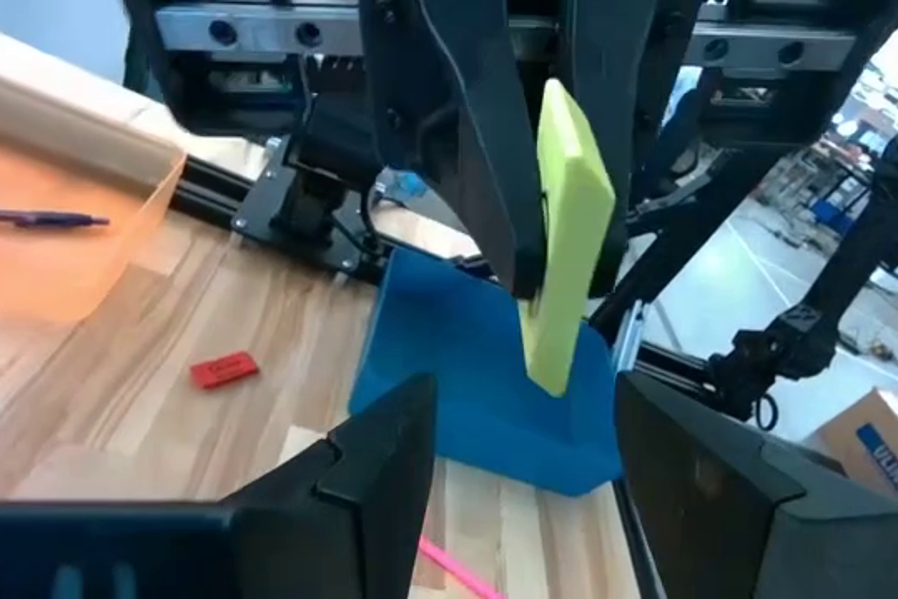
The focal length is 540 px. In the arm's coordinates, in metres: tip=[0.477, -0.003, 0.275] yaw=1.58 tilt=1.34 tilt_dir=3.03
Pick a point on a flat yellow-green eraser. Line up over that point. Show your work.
Flat yellow-green eraser: at (562, 233)
Going straight down, the gripper lands at: (535, 398)
Error right in the picture ≈ -0.014 m (as if seen from straight overhead; perspective puts the point's pixel right of the landing spot)
Error up in the picture ≈ 0.000 m
Picture right, in the arm's axes = (cos(yaw), sin(yaw)) = (cos(1.58), sin(1.58)) = (-0.009, 1.000)
Picture up, in the arm's axes = (-sin(yaw), cos(yaw)) = (-1.000, -0.009)
Move = error right × picture right + error up × picture up = -0.014 × (-0.009, 1.000) + 0.000 × (-1.000, -0.009) = (0.000, -0.014) m
Goal = tip + move = (0.477, -0.003) + (0.000, -0.014) = (0.477, -0.017) m
Length of the move = √(0.000² + (-0.014)²) = 0.014 m
Lined up before the move (within 0.02 m)? 0.014 < 0.02, so yes
